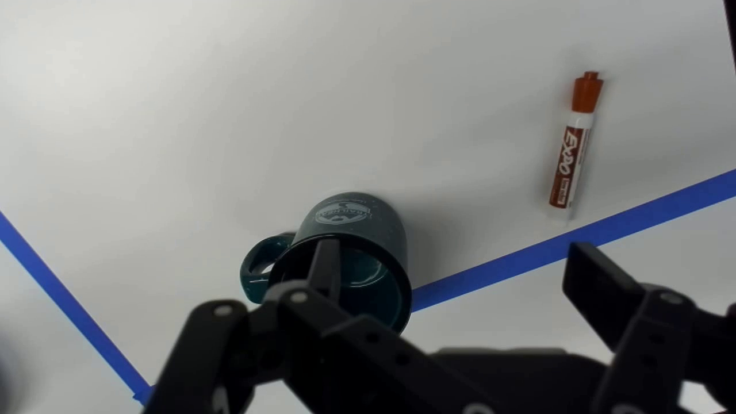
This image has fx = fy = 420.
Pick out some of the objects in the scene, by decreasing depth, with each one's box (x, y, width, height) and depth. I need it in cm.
1. blue tape: [0, 212, 151, 191], 40.8 cm
2. blue tape: [412, 170, 324, 141], 35.4 cm

